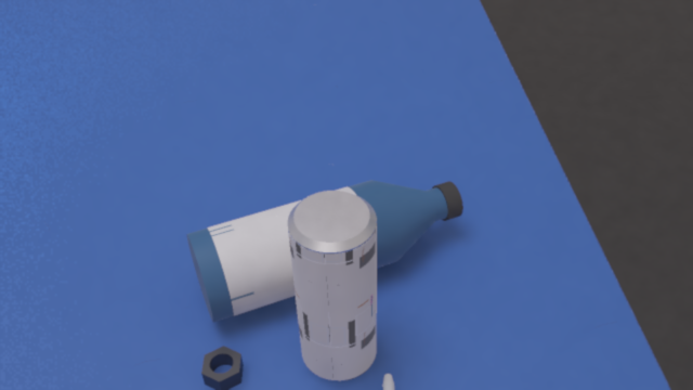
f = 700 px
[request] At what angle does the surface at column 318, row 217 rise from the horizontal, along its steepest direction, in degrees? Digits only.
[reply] 0
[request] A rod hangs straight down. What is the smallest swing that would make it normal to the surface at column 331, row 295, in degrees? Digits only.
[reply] 90
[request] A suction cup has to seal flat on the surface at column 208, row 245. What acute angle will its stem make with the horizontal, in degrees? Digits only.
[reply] 84
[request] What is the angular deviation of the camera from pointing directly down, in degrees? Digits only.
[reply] 49
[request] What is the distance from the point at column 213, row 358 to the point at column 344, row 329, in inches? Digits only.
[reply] 4
